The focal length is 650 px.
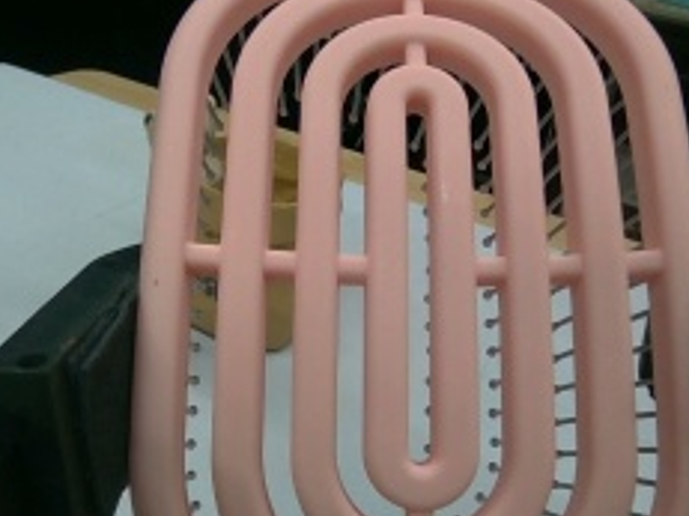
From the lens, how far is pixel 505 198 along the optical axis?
8.0cm

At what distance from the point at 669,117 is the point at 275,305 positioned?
8.73 inches

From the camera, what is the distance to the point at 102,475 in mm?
67

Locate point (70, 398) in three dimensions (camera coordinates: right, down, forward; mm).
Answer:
(-26, 13, 62)

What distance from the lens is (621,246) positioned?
0.075 meters

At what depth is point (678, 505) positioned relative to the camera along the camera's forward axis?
0.229 feet

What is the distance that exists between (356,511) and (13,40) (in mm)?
1503

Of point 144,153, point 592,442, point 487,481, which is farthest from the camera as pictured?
point 144,153

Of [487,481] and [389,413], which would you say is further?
[487,481]

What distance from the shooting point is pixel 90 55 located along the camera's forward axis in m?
1.534

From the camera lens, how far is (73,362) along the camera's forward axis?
63 mm

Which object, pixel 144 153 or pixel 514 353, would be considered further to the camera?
pixel 144 153

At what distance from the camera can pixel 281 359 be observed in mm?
295

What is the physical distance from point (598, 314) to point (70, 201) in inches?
15.00

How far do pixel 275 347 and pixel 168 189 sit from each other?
22.6 centimetres

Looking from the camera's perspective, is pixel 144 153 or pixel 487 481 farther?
pixel 144 153

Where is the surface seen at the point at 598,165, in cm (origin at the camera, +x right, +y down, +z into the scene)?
(3.1, -1.1, 7.8)

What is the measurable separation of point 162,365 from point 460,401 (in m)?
0.034

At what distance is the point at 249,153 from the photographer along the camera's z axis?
0.080 metres

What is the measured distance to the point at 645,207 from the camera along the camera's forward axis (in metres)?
0.079

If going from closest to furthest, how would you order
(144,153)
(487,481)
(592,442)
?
(592,442) < (487,481) < (144,153)

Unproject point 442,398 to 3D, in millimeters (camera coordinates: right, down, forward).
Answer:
(12, 16, 75)

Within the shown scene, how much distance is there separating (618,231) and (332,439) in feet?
0.137
